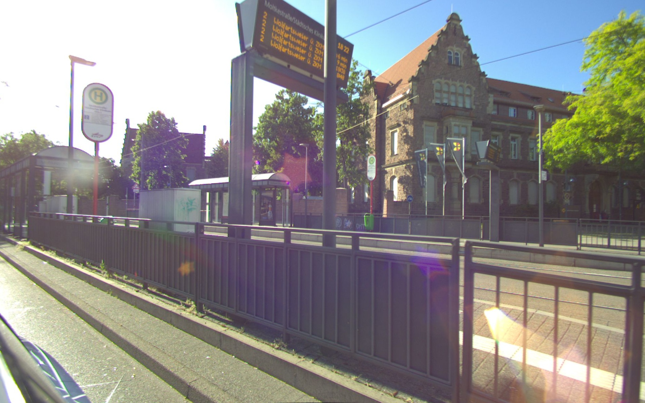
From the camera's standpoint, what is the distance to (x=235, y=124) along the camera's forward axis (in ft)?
11.2

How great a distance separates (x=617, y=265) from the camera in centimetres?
828

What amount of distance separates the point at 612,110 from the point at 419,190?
634 inches

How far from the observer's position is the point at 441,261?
380 inches

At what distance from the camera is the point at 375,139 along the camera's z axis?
3786cm

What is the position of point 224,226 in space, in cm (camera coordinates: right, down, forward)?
(-94, 26, 339)

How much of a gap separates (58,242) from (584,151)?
25882mm

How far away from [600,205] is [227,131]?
2040 inches

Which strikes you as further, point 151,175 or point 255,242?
point 151,175

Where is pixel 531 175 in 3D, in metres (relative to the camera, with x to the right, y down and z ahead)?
(24.04, -2.71, 37.66)

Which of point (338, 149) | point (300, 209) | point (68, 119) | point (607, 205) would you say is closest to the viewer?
point (338, 149)

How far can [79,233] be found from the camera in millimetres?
6668

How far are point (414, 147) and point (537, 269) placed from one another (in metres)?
24.7

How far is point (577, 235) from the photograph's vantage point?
1066cm

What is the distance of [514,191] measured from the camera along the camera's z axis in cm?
3709

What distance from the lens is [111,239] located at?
5478 millimetres

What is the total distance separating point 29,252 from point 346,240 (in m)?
10.1

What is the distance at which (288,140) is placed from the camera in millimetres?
50041

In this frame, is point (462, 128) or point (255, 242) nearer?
point (255, 242)

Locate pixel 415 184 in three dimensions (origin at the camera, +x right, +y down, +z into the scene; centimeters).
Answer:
(928, -143, 3188)

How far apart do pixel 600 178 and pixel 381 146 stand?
89.9 feet

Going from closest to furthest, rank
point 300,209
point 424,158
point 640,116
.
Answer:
point 640,116 → point 424,158 → point 300,209

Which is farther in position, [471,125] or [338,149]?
[471,125]
